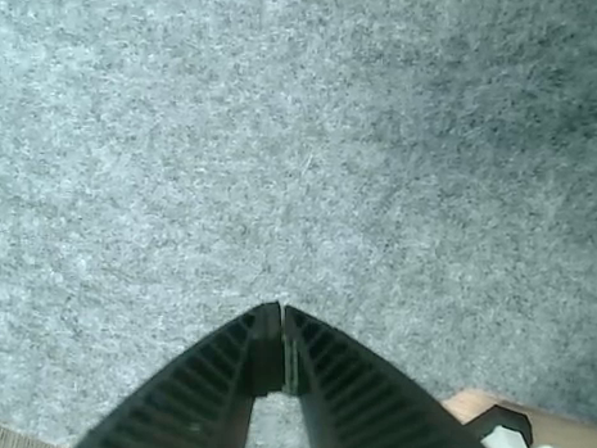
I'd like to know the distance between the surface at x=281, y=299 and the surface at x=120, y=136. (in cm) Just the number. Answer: 8.2
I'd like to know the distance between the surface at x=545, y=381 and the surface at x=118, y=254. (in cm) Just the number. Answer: 16.5
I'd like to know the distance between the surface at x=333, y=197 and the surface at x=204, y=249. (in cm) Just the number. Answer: 5.1
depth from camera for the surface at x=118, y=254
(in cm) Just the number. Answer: 21.9
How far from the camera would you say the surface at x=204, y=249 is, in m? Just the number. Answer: 0.214
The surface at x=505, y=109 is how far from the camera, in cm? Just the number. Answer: 18.8
